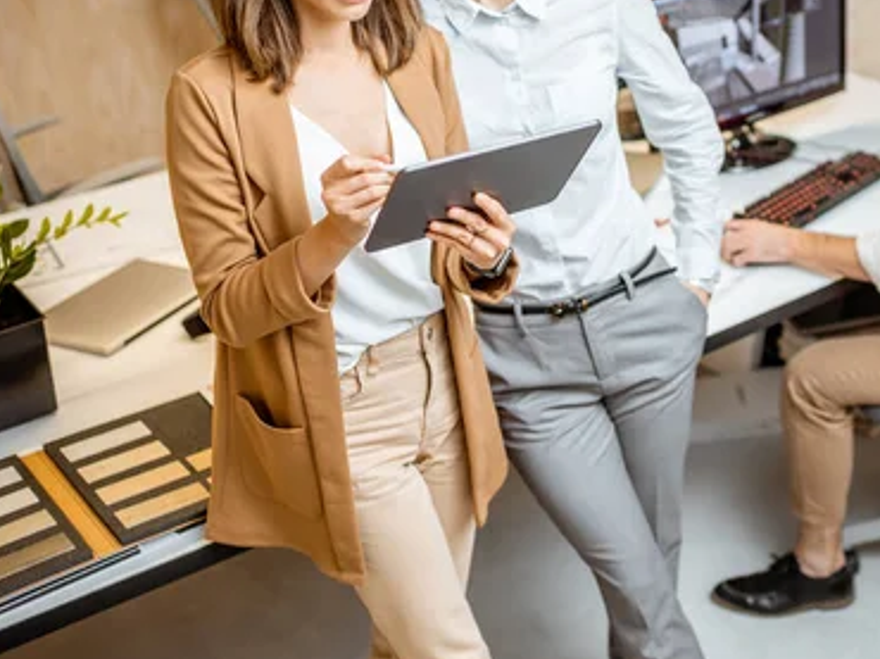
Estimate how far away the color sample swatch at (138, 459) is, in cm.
206.6
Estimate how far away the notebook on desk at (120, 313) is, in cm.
254.9
